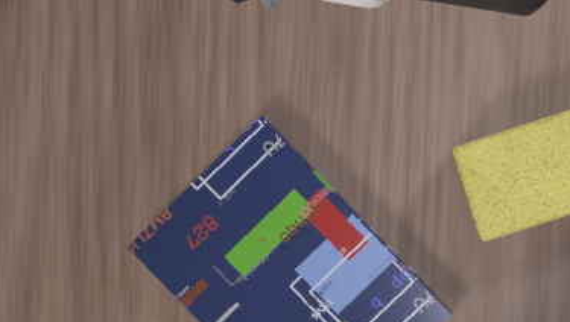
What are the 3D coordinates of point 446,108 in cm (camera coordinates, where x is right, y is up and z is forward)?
(10.2, 3.3, 49.9)

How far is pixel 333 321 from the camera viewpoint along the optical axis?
501 millimetres

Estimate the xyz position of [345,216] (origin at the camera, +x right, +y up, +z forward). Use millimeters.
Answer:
(38, -35, 500)

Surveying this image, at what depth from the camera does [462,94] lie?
497 millimetres

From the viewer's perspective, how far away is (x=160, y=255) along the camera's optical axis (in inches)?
20.56

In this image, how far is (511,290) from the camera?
0.49 meters

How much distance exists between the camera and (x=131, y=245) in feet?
1.73

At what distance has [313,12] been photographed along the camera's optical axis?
51.5 centimetres

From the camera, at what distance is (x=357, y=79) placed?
51.0cm

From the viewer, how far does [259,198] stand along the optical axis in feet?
1.67

